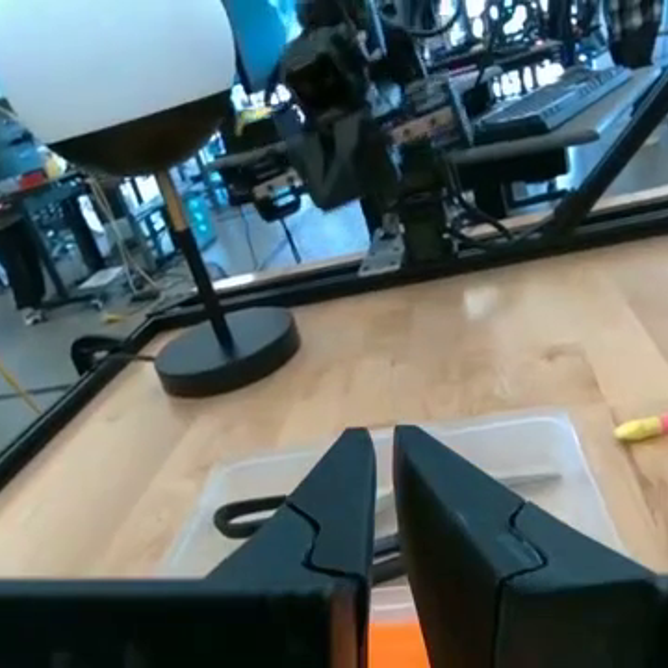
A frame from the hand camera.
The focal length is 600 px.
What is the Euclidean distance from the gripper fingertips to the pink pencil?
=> 31.0 cm.
